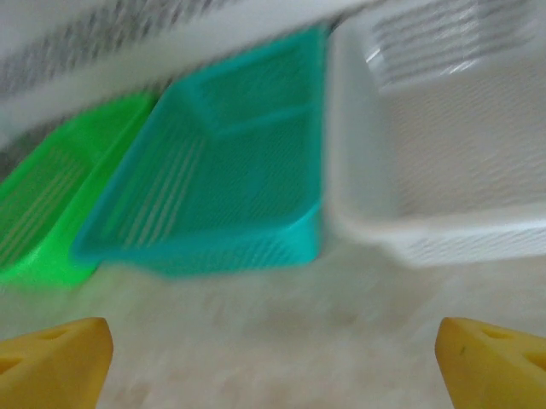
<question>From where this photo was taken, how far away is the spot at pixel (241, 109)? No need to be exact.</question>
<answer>0.54 m or so.</answer>
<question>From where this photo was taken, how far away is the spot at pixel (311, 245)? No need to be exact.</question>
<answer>0.31 m or so.</answer>
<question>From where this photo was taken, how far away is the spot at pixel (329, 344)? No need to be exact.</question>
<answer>0.28 m or so.</answer>
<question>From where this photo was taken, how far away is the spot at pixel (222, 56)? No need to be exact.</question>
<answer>0.54 m or so.</answer>
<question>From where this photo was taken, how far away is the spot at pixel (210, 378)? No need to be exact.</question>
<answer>0.30 m or so.</answer>
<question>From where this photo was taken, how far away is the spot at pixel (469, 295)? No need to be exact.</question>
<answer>0.26 m or so.</answer>
